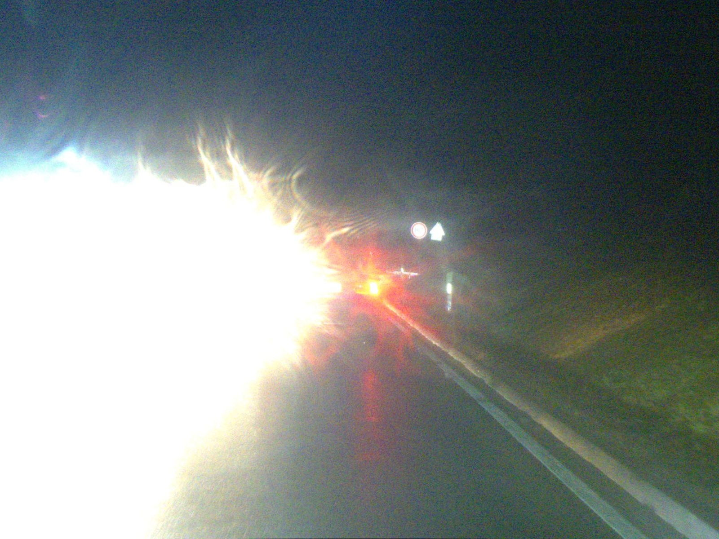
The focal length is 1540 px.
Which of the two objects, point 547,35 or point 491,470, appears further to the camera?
point 547,35

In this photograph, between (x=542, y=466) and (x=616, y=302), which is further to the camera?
(x=616, y=302)

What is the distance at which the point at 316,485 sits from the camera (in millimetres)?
9828

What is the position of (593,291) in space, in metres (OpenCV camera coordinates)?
(4.08, 0.39, 26.83)

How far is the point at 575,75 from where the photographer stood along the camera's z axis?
38.8 m

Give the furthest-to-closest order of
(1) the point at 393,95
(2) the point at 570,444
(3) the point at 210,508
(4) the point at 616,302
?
1. (1) the point at 393,95
2. (4) the point at 616,302
3. (2) the point at 570,444
4. (3) the point at 210,508

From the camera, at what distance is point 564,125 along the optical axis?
39.4m

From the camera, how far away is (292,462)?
36.2 ft

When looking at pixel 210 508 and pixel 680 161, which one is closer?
pixel 210 508

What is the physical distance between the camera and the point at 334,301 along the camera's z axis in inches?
887

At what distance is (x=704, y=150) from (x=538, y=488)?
20598 millimetres

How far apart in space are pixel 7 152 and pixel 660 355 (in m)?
45.4

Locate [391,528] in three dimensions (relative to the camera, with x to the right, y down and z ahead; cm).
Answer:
(18, 142, 850)

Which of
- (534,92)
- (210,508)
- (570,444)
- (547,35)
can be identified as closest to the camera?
(210,508)

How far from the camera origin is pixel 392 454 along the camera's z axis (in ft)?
37.9

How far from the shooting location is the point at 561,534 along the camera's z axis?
838cm

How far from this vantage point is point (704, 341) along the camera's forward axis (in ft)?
54.2

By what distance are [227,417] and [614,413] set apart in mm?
3418

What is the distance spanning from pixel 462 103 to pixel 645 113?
50.2ft

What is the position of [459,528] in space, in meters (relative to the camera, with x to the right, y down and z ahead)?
(0.55, 1.41, 8.43)

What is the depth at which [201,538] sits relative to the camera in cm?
804

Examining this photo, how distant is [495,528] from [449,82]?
4010 cm

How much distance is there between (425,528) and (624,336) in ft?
38.2
